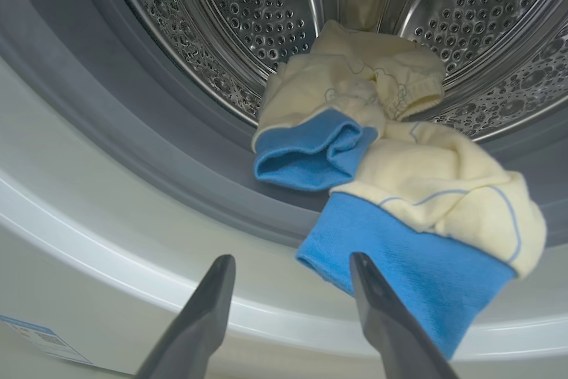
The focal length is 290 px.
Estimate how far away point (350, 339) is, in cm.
17.7
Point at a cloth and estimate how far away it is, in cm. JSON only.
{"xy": [445, 278], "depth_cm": 12.5}
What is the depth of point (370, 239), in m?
0.140
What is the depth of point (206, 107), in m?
0.199
